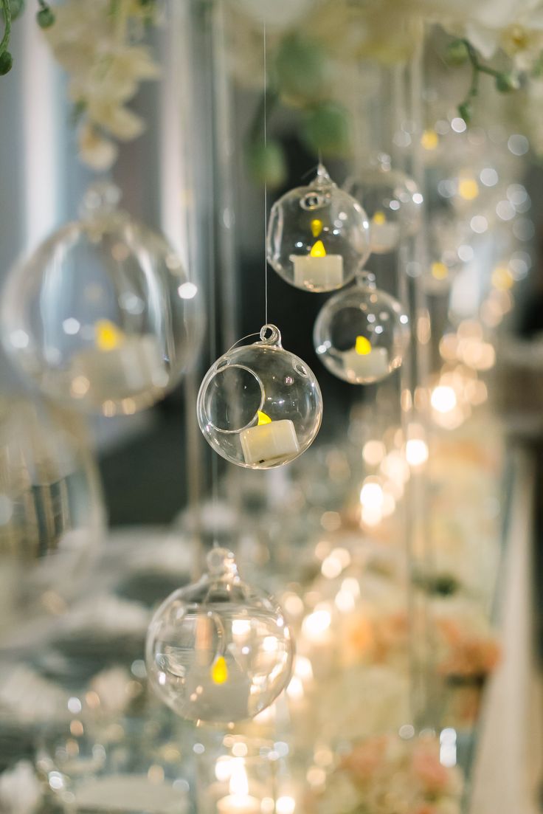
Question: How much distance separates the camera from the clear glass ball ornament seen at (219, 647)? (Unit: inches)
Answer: 31.6

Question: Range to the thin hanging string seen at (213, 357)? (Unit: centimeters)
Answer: 90.8

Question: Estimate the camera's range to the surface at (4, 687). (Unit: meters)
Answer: 1.280

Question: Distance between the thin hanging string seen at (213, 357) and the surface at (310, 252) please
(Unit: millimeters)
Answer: 112

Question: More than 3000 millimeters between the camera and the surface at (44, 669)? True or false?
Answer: False.

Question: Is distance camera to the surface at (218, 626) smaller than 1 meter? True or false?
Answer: True.

